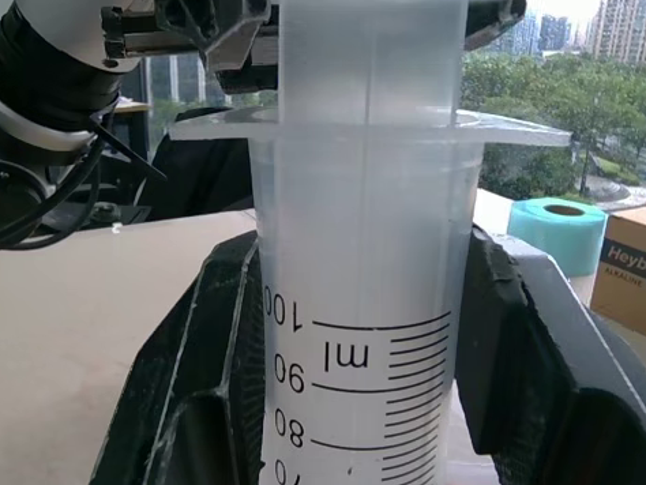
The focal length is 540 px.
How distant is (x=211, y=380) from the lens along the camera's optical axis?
6.1 cm

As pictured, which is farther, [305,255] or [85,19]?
[85,19]

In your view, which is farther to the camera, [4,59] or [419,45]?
[4,59]

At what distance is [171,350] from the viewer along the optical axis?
66mm

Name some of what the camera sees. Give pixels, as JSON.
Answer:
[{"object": "clear barrel", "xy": [361, 341]}]

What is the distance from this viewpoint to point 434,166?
0.074 m

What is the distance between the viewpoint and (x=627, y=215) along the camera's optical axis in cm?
44.9

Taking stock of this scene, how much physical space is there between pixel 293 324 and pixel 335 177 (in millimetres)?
24

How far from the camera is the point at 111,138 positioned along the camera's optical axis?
0.276 metres

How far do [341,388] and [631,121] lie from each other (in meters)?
1.082

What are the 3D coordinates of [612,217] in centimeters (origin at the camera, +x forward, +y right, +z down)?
(45.5, 24.1, -2.1)

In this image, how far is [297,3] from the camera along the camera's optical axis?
0.223 ft

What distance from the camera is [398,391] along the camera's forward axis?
8.4 cm

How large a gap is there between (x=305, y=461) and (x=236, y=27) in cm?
7.0

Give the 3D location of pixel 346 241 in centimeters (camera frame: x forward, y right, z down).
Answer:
(7.5, 0.3, 0.0)

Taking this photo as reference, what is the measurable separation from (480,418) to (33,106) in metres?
0.238

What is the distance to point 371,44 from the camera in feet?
0.225
